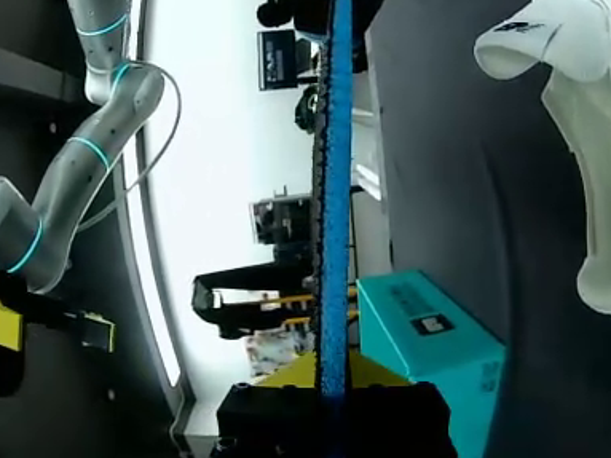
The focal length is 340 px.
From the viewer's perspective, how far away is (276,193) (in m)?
3.171

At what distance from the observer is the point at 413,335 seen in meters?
0.449

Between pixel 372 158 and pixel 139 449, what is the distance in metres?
3.979

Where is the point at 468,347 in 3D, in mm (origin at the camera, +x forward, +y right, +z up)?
(395, 215, -160)

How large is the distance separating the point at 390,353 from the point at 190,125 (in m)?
2.937

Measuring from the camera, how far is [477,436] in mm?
394

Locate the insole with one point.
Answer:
(334, 200)

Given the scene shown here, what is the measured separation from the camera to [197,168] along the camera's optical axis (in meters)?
3.111

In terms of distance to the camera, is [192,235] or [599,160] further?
[192,235]

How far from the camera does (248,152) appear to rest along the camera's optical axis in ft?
10.160

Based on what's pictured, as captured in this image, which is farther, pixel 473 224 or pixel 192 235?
pixel 192 235

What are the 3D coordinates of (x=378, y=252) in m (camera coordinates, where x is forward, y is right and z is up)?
(3.311, 0.731, -0.241)

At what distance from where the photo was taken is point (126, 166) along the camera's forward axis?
2748mm

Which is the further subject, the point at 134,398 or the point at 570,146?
the point at 134,398

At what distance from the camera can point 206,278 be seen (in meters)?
2.422

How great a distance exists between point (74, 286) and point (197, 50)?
2.617 metres

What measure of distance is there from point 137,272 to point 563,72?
323.4 centimetres

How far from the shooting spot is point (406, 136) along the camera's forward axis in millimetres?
692
